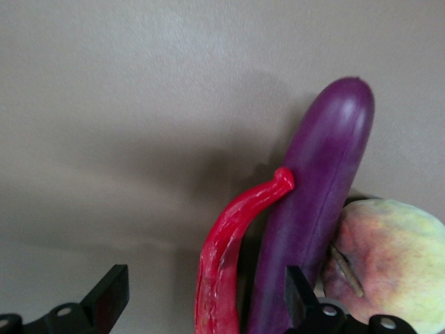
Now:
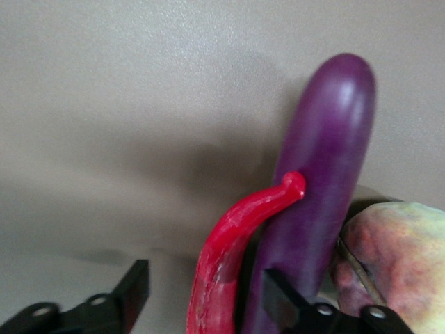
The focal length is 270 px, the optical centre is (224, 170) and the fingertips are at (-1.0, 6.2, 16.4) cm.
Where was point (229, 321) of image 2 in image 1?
[233, 308]
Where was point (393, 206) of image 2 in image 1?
[369, 202]
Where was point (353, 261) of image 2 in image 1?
[335, 252]
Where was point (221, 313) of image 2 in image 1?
[227, 303]
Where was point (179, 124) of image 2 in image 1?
[176, 133]
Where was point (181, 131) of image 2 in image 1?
[178, 139]
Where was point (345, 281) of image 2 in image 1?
[329, 271]
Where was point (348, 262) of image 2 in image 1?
[331, 254]
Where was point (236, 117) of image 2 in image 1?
[229, 126]
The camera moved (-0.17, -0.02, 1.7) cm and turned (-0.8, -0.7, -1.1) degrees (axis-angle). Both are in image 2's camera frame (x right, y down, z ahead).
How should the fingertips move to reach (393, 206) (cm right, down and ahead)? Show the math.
Same point in image 1: (369, 202)
Lens distortion: small
Without the rotation = (369, 202) rotated by (0.8, 0.7, 1.1) degrees = (372, 201)
Disparity in x = 372 - 393 = -21 px
Pixels from centre = 372 - 224 = 148 px
Depth = (focal length * move right - pixels from centre * move ahead) / disparity = (270 * (-0.17) - 148 * 1.7) / (-21) = (-45.9 - 251.6) / (-21) = -297.5 / (-21) = 14.2 cm
Right of the camera = (x - centre x) * depth / focal length = (393 - 224) * 14.2 / 270 = 8.9 cm
Down from the camera = (y - centre y) * depth / focal length = (206 - 170) * 14.2 / 270 = 1.9 cm
From the fingertips = (right, down, depth) - fingertips = (8.9, 1.9, 14.2) - (-1.0, 6.2, 16.4) = (9.9, -4.3, -2.2) cm
Between the fingers? no
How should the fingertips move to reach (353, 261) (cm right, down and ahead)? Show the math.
Same point in image 1: (335, 252)
Lens distortion: small
Without the rotation = (335, 252) rotated by (0.8, 0.7, 1.1) degrees = (337, 250)
Disparity in x = 337 - 353 = -16 px
Pixels from centre = 337 - 224 = 113 px
Depth = (focal length * move right - pixels from centre * move ahead) / disparity = (270 * (-0.17) - 113 * 1.7) / (-16) = (-45.9 - 192.1) / (-16) = -238 / (-16) = 14.9 cm
Right of the camera = (x - centre x) * depth / focal length = (353 - 224) * 14.9 / 270 = 7.1 cm
Down from the camera = (y - centre y) * depth / focal length = (261 - 170) * 14.9 / 270 = 5.0 cm
From the fingertips = (right, down, depth) - fingertips = (7.1, 5.0, 14.9) - (-1.0, 6.2, 16.4) = (8.1, -1.2, -1.5) cm
Between the fingers? no
